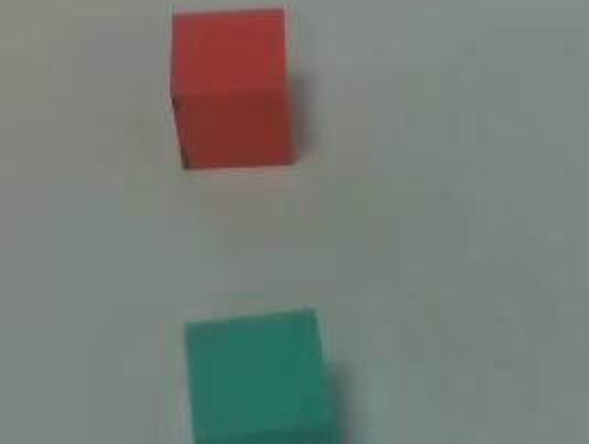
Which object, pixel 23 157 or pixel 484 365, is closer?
pixel 484 365

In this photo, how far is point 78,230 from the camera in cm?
46.8

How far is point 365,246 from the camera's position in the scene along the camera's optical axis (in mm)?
463

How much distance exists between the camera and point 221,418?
0.371 metres

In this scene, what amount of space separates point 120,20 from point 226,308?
153mm

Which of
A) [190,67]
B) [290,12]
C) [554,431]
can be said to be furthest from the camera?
[290,12]

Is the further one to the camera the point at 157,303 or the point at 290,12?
the point at 290,12

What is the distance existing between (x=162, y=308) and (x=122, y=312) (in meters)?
0.013

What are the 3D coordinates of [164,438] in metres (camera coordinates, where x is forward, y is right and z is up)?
(0.410, -0.040, -0.066)

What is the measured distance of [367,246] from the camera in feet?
1.520

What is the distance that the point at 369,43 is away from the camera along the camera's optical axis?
536mm

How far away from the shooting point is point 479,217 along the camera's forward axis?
0.472m

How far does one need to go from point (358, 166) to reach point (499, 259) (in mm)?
65

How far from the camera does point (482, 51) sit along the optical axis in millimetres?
532

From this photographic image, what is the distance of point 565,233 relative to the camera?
0.467m

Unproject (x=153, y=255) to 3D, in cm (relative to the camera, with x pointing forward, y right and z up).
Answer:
(46.0, -4.8, -1.1)

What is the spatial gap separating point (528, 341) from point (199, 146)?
13.5 cm

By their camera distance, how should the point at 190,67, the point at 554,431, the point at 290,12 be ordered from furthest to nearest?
the point at 290,12 > the point at 190,67 > the point at 554,431

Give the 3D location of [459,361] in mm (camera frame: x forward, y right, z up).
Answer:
(430, 53, -45)

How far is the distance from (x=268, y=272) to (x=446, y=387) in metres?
0.075

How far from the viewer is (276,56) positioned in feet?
1.532

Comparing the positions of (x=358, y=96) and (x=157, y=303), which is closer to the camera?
(x=157, y=303)

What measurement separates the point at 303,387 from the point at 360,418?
0.044m
